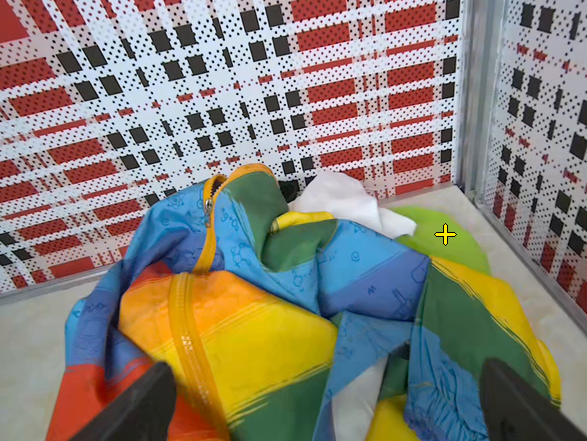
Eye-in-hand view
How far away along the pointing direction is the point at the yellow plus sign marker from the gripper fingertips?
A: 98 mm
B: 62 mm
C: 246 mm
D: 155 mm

C

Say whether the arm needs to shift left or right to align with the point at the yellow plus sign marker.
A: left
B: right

B

